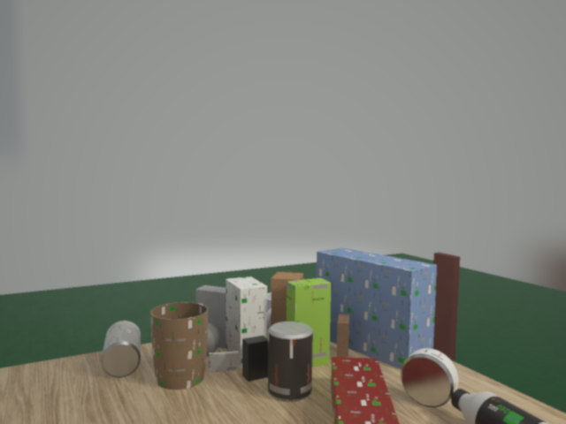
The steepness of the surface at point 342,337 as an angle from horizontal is 90°.
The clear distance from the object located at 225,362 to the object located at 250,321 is 0.9 cm.
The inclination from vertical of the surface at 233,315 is 0°.
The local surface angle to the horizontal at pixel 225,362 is 90°.
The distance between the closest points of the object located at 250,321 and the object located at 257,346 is 3.7 cm.
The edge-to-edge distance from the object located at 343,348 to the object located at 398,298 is 1.3 cm.
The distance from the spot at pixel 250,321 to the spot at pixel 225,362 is 8.7 cm.
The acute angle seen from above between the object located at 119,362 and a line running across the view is 73°.
